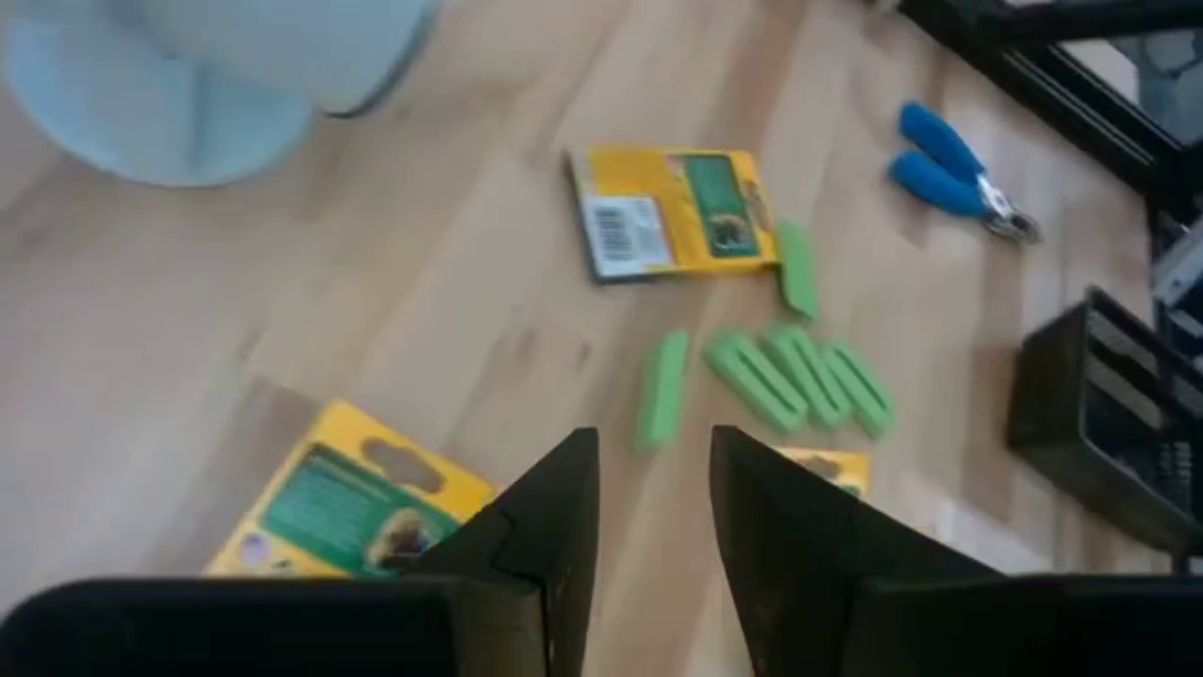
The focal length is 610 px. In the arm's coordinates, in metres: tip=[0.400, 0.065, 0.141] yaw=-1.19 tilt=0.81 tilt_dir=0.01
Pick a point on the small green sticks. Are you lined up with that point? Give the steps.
Small green sticks: pixel (799, 378)
Going straight down, the gripper lands at: (495, 532)
Error right in the picture ≈ 0.150 m
Error up in the picture ≈ 0.080 m
Picture right, in the arm's axes = (cos(yaw), sin(yaw)) = (cos(-1.19), sin(-1.19)) = (0.372, -0.928)
Picture up, in the arm's axes = (-sin(yaw), cos(yaw)) = (0.928, 0.372)
Move = error right × picture right + error up × picture up = 0.150 × (0.372, -0.928) + 0.080 × (0.928, 0.372) = (0.130, -0.109) m
Target = tip + move = (0.400, 0.065) + (0.130, -0.109) = (0.530, -0.044) m
Length of the move = √(0.130² + (-0.109)²) = 0.170 m
Lined up (within 0.02 m)? 0.170 ≥ 0.02, so no
